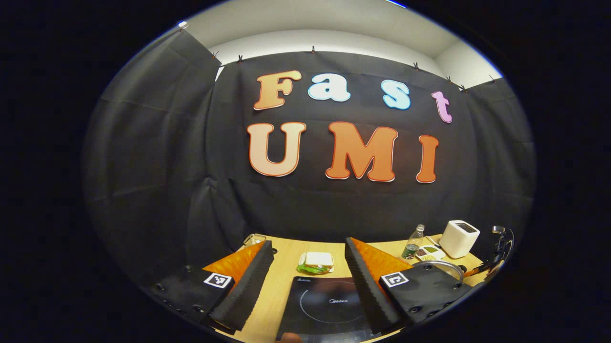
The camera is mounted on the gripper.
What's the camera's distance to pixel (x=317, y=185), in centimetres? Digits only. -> 78.2
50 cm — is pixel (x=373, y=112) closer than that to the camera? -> no
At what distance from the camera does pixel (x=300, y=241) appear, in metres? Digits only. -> 0.740
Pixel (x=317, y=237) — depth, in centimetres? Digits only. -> 79.7
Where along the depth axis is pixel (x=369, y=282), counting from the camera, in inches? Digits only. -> 2.5
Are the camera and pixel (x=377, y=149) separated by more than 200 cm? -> no
